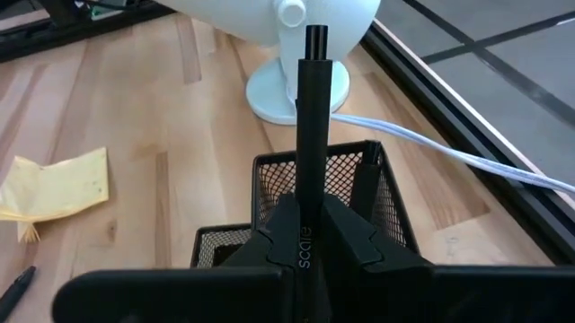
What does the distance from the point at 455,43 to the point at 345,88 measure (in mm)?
1737

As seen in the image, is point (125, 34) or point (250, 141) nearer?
point (250, 141)

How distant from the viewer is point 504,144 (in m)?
0.205

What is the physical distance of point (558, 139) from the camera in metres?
1.170

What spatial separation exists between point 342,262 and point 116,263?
0.669 feet

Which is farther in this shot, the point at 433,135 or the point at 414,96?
the point at 414,96

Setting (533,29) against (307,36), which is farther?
(533,29)

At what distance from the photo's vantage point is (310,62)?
82 mm

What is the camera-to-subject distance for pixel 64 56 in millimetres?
432

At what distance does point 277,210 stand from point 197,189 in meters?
0.169

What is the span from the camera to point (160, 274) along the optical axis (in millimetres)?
35

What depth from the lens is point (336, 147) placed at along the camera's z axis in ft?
0.387

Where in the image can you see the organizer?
[340, 176]

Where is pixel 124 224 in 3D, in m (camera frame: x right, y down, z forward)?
(-0.130, 0.052, 0.233)

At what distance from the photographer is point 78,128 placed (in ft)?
1.043

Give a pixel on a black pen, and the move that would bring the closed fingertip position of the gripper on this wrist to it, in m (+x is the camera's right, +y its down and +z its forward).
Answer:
(310,135), offset (-0.003, -0.026, -0.020)

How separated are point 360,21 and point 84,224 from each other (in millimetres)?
269

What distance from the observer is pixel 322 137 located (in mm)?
90

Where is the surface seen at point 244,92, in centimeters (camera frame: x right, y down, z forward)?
(-4.4, -7.1, 31.2)
